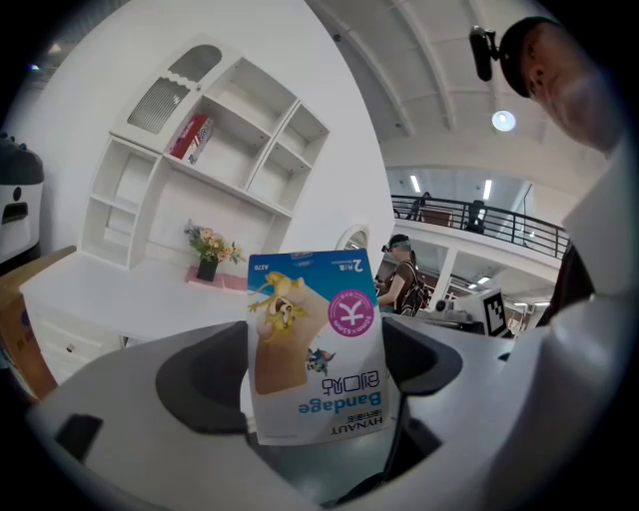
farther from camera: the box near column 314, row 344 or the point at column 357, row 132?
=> the point at column 357, row 132
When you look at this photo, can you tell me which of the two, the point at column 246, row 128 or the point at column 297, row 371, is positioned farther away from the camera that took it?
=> the point at column 246, row 128
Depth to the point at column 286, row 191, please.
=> 96.9 cm
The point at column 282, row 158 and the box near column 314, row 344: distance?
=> 99.0 cm
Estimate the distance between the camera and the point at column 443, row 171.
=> 351.8 cm
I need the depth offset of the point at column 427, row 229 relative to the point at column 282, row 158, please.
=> 265.8 cm
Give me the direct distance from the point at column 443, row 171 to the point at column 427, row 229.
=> 212.9 cm
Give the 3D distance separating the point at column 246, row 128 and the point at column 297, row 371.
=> 94.5 cm
